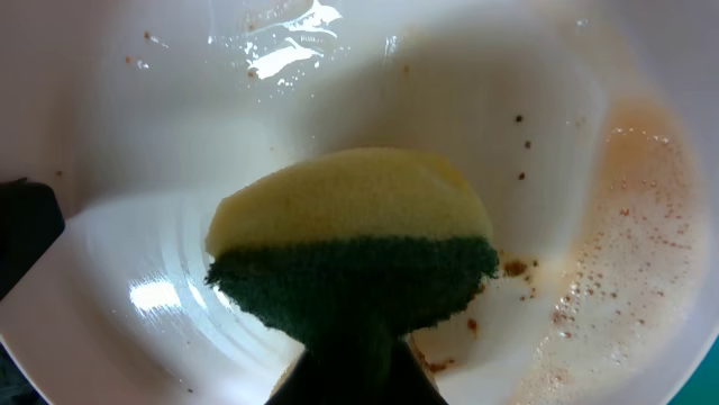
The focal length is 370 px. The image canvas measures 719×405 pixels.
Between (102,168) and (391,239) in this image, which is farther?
(102,168)

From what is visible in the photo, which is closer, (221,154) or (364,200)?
(364,200)

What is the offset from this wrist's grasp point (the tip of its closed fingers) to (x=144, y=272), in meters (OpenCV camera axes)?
(-0.060, -0.014, 0.008)

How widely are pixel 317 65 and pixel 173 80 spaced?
0.035 metres

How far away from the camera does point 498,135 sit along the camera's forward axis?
7.8 centimetres

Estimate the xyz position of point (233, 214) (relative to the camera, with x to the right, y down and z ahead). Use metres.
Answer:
(-0.023, 0.002, 0.068)

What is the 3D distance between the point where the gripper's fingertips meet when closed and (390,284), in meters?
0.038

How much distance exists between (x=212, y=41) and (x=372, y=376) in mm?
78

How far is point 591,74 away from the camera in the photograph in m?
0.070

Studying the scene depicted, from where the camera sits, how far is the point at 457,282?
66mm

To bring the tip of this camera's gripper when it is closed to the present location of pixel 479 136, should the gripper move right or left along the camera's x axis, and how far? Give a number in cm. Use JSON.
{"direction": "right", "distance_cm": 2.7}

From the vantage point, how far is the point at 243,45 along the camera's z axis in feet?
0.272

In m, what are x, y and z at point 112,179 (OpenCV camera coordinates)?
(-0.064, -0.006, 0.094)

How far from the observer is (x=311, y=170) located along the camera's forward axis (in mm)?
69

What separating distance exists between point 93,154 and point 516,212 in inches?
4.12

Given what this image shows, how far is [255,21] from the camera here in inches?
3.23

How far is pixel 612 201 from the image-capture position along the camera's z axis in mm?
79

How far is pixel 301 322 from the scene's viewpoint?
64 millimetres

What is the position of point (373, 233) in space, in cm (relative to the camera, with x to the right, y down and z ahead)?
(0.3, 0.6, 6.3)

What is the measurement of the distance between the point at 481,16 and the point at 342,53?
0.030 metres

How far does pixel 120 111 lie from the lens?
88mm

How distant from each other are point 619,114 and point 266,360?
0.352 ft
